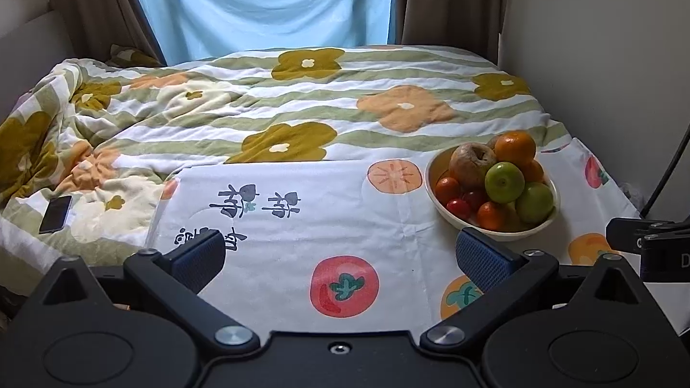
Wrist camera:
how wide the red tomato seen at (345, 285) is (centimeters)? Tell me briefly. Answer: Maybe 7.5 centimetres.
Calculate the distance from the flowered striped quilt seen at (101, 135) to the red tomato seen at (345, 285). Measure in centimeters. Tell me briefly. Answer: About 99.7 centimetres apart.
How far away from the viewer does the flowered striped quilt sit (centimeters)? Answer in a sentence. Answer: It's about 97.4 centimetres away.
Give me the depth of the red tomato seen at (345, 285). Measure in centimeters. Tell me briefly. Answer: Around 37.8 centimetres.
